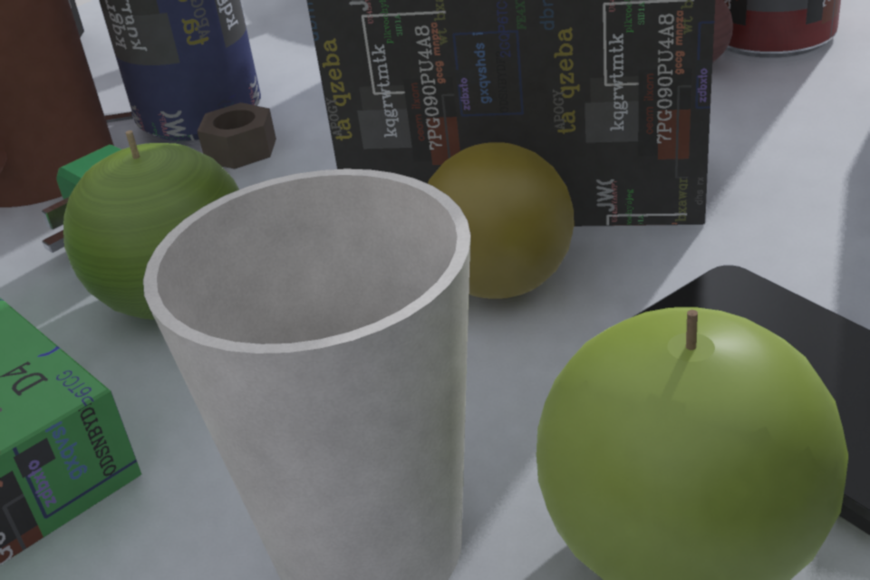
Looking at this photo, would you say the spot at x=428, y=497 is nearer to the camera than the spot at x=254, y=147? Write 1 for yes and 0 for no.
Answer:
1
Which is farther out, the nut at x=237, y=135 or the spot at x=467, y=268?
Answer:
the nut at x=237, y=135
depth of the ball at x=508, y=216
No need to be exact.
Answer:
36 cm
quick check: the spot at x=449, y=555 or the cup at x=341, y=406 closer to cam?
Answer:
the cup at x=341, y=406
What's the z-distance of the spot at x=775, y=308 from the camera? No need to be exact.
Answer:
36 cm
Need depth of the spot at x=45, y=438 from the camera. No need to be exact.
Answer:
31 cm
the camera and the spot at x=56, y=462 more than 80 cm apart? Write 1 for yes and 0 for no.
Answer:
0
